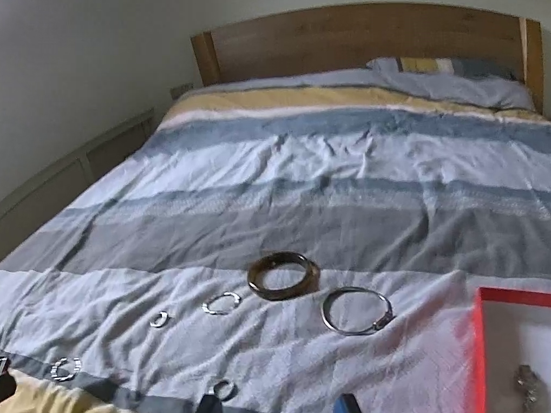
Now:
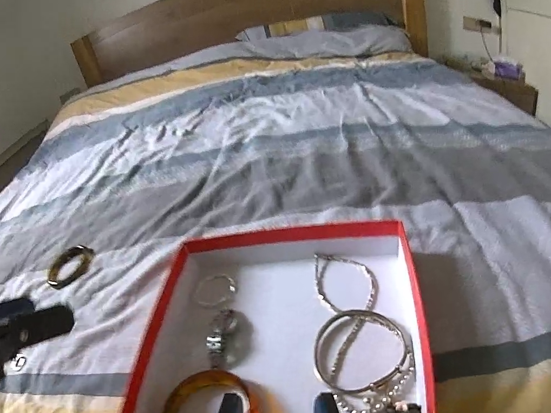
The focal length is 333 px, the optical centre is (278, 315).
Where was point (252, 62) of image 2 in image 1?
[390, 94]
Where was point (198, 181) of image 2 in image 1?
[421, 214]
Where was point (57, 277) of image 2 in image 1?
[262, 284]
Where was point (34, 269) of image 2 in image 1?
[213, 265]
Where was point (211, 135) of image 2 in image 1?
[401, 165]
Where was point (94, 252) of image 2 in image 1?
[318, 265]
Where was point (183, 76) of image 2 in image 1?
[318, 93]
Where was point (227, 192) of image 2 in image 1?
[463, 236]
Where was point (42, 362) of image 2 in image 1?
[280, 399]
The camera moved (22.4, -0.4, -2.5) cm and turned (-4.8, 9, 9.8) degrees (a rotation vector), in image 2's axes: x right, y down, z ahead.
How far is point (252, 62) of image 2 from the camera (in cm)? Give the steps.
Same point in image 1: (390, 94)
Lens distortion: too large to triangulate
Estimated depth ≈ 102.9 cm
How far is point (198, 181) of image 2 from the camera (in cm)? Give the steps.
Same point in image 1: (421, 214)
Lens distortion: too large to triangulate
Estimated depth ≈ 45.8 cm
